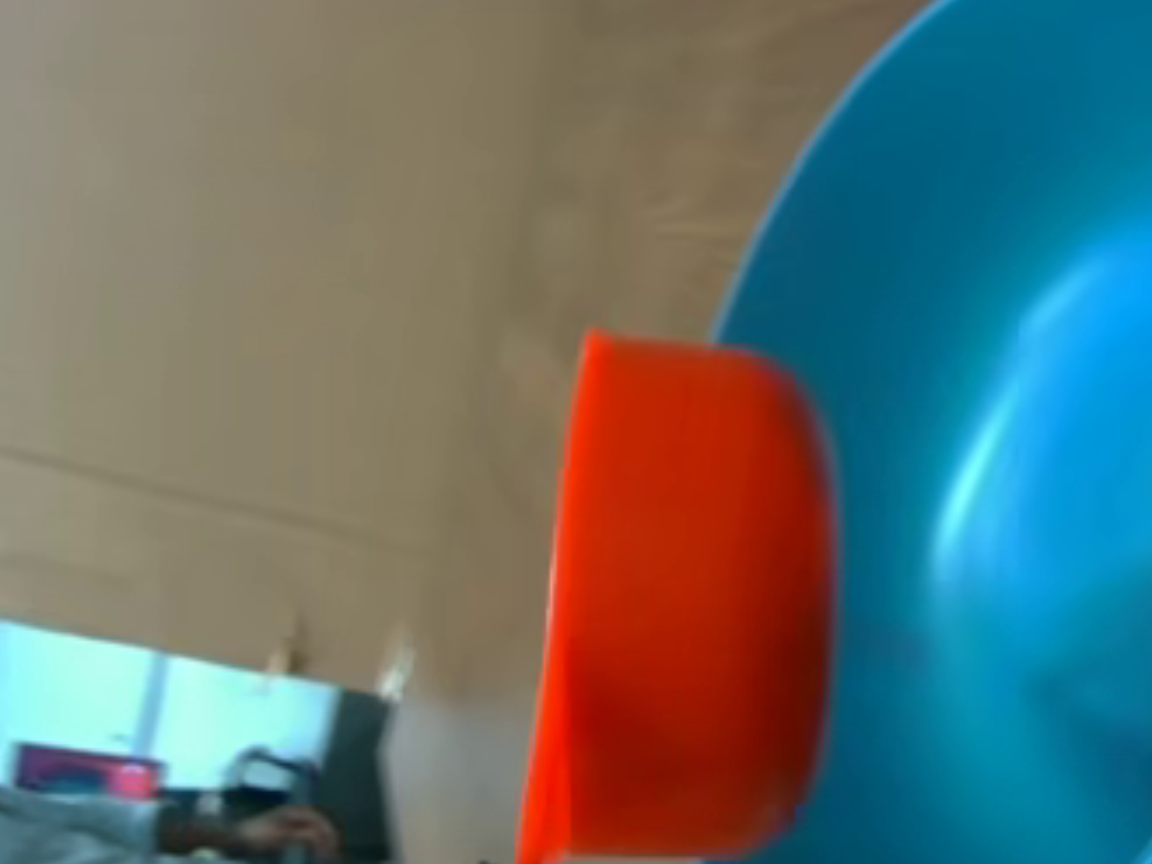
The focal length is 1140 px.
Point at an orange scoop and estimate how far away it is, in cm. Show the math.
Location: (691, 596)
Endpoints: (544, 676), (822, 710)
Apparent size = sqrt((822 - 544)^2 + (710 - 676)^2) = 280 px
Real size: about 2.9 cm
Distance = focal length * real size / apparent size = 1140 * 2.9 / 280 = 11.8 cm
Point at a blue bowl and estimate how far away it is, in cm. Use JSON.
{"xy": [1048, 295], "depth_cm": 23.9}
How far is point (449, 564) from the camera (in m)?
0.95
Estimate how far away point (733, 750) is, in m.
0.11
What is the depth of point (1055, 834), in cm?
20.9
